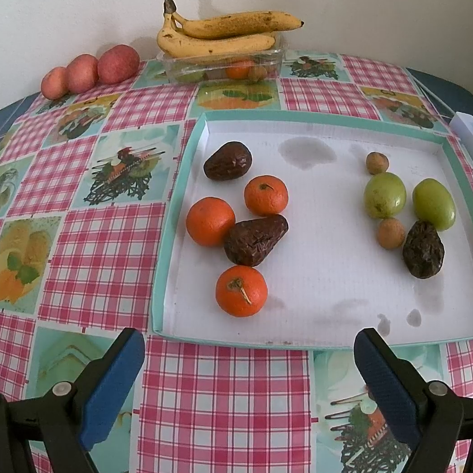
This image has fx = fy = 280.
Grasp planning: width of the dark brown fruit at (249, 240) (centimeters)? 3.1 cm or so.
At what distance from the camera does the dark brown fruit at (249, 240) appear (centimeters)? About 19.9 cm.
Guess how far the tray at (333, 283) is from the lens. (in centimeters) Depth: 21.2 cm.
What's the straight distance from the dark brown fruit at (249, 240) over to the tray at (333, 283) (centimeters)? Approximately 7.5 cm.
